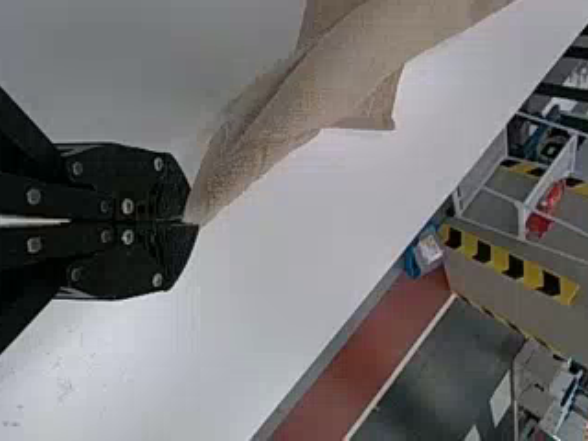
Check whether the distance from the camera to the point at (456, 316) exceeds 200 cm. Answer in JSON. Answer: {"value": true}
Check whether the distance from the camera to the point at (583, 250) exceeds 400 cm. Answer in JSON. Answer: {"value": false}
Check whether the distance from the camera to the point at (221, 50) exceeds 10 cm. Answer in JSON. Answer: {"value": true}
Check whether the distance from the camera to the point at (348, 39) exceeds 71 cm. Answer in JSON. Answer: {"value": false}
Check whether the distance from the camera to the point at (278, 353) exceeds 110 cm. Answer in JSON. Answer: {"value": false}
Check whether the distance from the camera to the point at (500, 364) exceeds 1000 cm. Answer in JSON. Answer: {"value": false}
